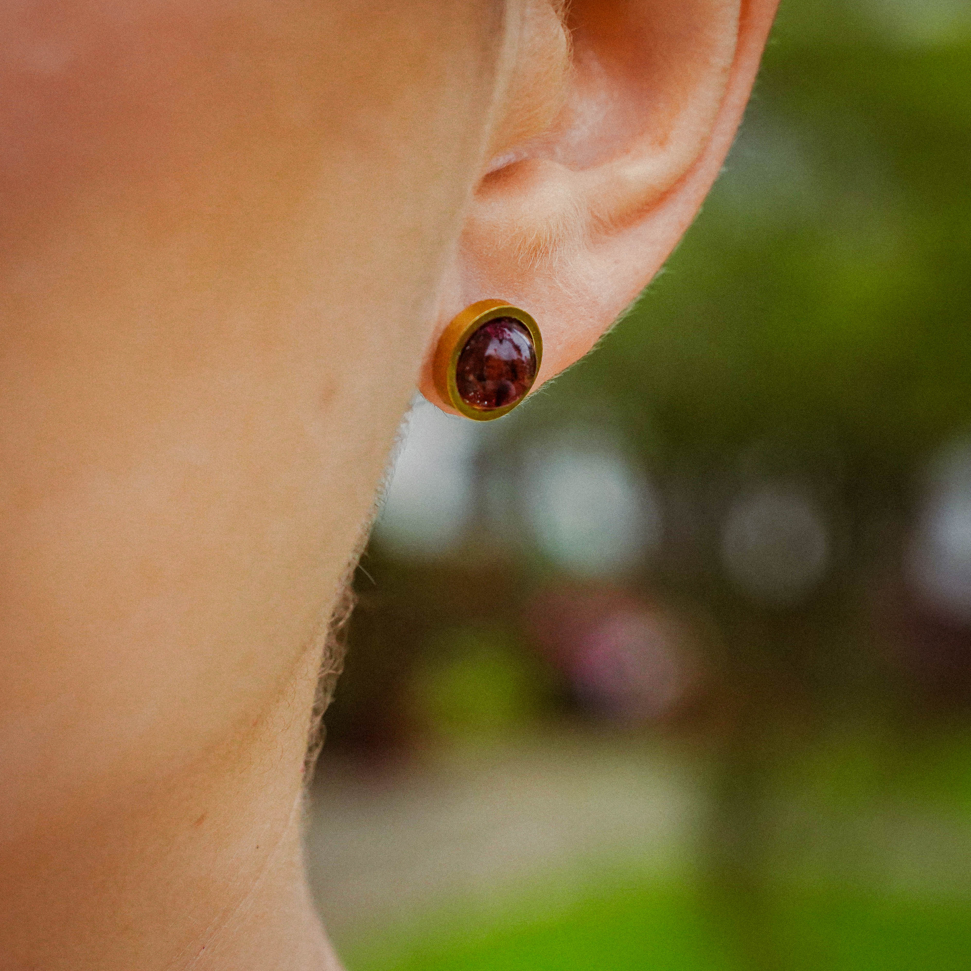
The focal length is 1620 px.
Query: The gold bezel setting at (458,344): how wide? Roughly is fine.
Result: 11mm.
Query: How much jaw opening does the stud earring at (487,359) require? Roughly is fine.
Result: 12mm.
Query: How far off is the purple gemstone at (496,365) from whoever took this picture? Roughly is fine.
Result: 157mm.
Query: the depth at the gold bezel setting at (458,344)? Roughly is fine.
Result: 153mm.
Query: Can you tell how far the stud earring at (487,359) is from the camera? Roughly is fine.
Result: 156mm.
